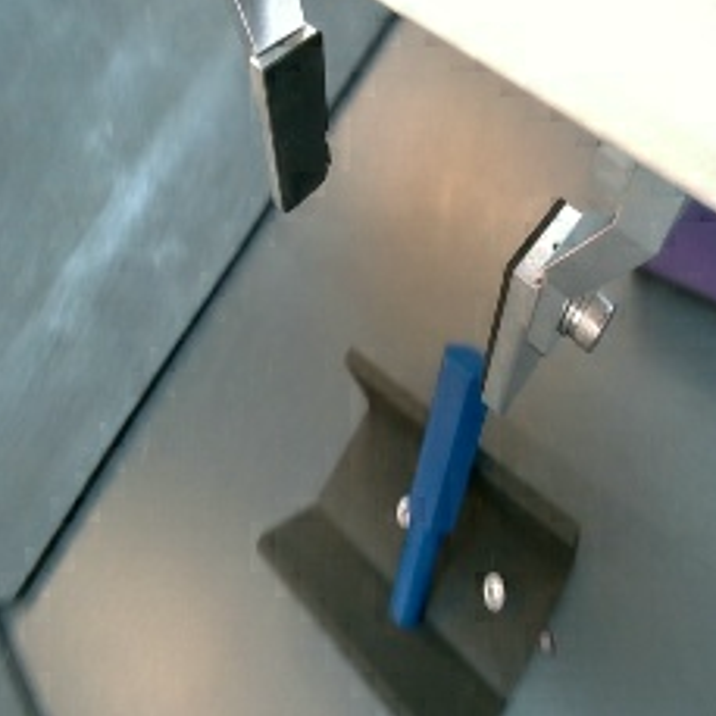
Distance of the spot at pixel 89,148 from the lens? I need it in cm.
33.1 centimetres
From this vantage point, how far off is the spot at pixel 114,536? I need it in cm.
31.5 centimetres
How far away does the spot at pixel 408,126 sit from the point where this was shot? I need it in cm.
35.1 centimetres
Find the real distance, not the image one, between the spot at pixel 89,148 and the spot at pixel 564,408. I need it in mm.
324 millimetres
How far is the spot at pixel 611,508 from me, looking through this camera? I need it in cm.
22.3 centimetres
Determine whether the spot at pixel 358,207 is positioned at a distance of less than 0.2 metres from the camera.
no
